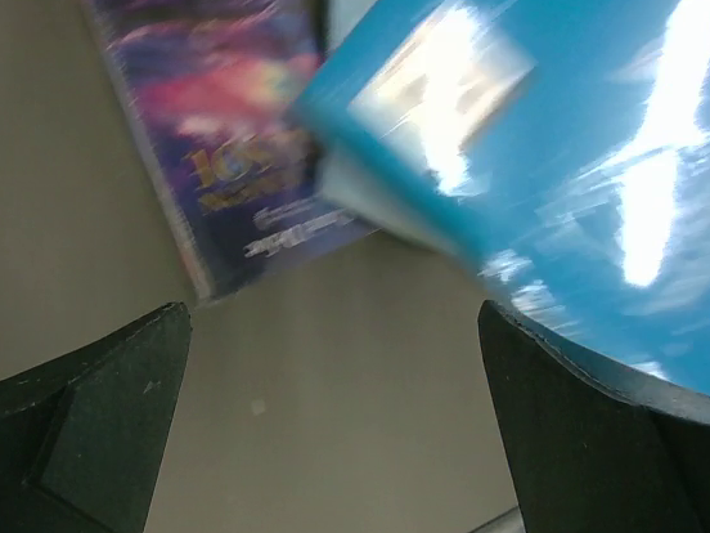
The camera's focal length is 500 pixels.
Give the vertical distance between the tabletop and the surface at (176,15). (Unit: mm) 17 millimetres
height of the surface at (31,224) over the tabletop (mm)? 0 millimetres
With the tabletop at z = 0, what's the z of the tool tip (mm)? 147 millimetres
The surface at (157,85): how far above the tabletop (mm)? 16 millimetres
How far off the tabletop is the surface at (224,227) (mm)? 17 millimetres
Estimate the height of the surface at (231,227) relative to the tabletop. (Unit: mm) 17 millimetres
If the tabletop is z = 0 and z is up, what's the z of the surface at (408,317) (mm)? 0 millimetres
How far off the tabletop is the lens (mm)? 263 millimetres
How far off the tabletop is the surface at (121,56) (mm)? 15 millimetres
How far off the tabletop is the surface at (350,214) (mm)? 18 millimetres
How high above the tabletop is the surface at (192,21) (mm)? 18 millimetres
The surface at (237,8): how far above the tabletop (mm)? 18 millimetres
